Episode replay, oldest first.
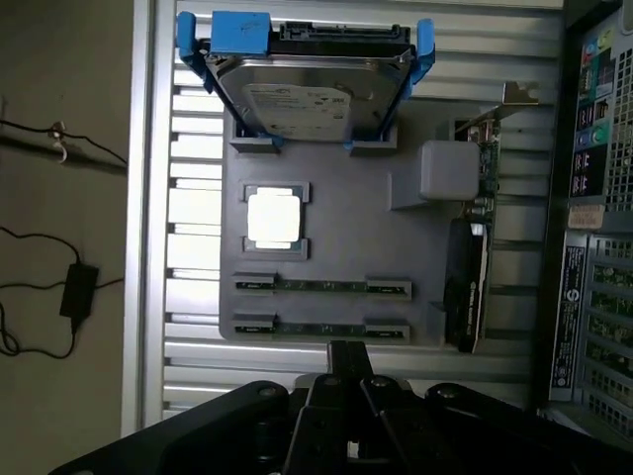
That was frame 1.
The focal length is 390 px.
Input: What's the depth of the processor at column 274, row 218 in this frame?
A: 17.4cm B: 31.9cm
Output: B
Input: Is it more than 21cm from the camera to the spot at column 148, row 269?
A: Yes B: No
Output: A
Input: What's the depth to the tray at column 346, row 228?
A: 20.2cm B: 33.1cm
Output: B
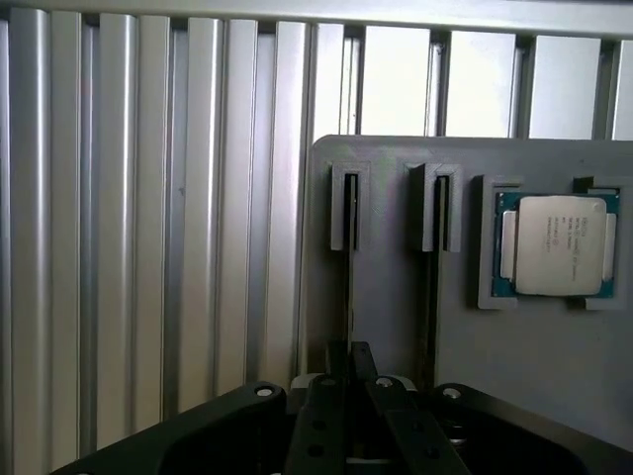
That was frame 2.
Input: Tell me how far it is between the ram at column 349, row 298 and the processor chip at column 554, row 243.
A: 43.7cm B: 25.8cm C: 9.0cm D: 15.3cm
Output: C
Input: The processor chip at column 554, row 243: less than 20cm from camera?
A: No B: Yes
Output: B
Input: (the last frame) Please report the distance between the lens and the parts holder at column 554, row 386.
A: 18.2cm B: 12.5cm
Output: A
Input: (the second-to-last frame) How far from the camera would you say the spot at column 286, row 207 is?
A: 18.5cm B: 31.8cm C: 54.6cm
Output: B
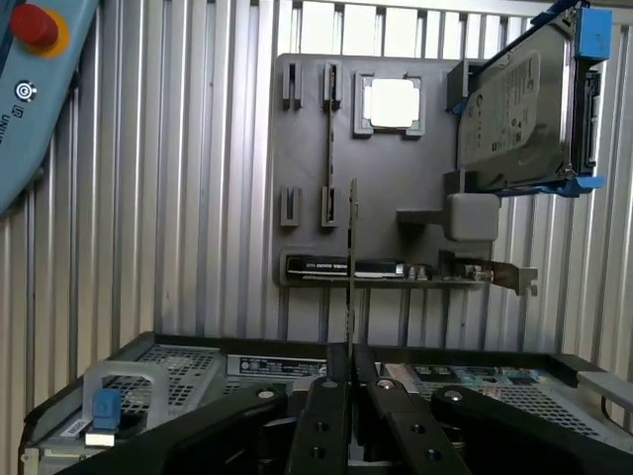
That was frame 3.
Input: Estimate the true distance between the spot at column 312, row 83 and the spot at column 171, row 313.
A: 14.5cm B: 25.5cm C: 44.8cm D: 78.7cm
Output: B
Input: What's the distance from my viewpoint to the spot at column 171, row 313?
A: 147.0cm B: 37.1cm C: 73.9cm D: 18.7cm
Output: B
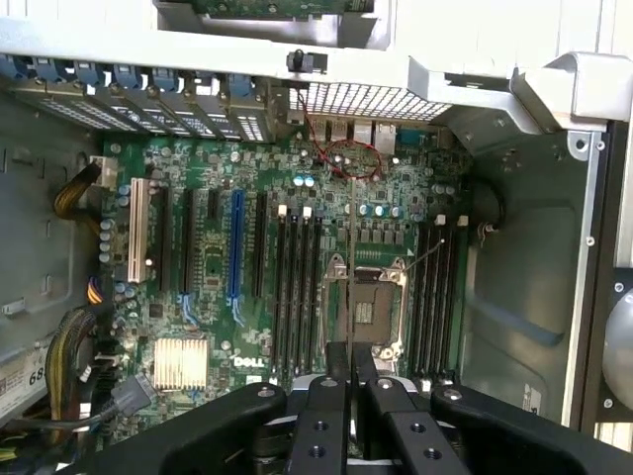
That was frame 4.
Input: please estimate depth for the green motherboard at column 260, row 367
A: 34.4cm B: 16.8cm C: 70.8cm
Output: A
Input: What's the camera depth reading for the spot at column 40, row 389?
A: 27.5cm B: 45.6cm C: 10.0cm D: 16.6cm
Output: A
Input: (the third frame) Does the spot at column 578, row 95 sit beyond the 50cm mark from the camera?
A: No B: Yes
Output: A
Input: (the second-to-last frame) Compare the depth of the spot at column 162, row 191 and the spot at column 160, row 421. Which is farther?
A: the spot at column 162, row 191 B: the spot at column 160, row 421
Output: A
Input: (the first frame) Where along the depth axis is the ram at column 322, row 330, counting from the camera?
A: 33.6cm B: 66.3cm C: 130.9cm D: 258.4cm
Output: A
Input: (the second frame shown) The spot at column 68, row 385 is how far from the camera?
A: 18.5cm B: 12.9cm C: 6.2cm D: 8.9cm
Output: A
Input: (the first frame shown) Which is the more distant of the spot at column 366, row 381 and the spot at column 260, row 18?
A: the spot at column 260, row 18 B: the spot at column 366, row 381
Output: A
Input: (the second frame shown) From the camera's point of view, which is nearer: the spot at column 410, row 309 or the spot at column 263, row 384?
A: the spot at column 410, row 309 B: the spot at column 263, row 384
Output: B
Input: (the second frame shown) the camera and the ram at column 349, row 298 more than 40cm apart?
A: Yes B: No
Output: B
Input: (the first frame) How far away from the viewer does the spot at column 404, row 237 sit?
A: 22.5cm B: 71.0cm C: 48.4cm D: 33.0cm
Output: D
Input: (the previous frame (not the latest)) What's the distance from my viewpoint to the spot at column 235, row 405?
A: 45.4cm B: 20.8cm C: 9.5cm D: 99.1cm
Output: C
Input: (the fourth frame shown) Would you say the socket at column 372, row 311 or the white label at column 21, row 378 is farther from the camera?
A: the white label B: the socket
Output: B
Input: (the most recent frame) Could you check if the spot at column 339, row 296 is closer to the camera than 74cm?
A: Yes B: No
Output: A
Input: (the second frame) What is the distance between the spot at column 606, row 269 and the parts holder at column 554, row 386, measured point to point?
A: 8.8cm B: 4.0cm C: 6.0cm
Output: C
